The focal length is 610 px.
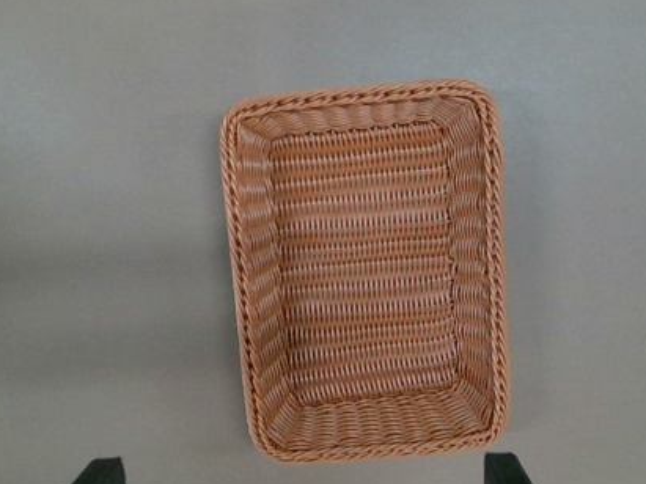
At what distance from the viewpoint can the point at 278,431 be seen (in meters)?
0.596

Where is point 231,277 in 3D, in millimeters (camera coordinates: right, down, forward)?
(-91, 36, 615)

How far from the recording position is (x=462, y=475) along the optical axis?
0.628 m

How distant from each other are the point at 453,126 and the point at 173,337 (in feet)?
1.137

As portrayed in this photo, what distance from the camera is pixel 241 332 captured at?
56.2cm

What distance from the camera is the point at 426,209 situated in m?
0.588

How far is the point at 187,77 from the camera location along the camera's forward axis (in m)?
0.588

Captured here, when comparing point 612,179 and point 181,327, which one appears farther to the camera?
point 181,327

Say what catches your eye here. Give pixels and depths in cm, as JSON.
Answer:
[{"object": "basket", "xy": [494, 258], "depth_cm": 52.7}]

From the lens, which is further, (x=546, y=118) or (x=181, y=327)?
(x=181, y=327)

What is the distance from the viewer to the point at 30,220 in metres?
0.618

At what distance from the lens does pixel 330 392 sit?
0.624 metres

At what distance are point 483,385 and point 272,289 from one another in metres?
0.224

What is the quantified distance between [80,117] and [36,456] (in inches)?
14.18

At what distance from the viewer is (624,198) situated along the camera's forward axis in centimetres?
57.8

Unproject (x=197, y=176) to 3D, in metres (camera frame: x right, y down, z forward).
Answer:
(-0.123, -0.064, 0.601)

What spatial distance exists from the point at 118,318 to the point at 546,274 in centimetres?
43.3
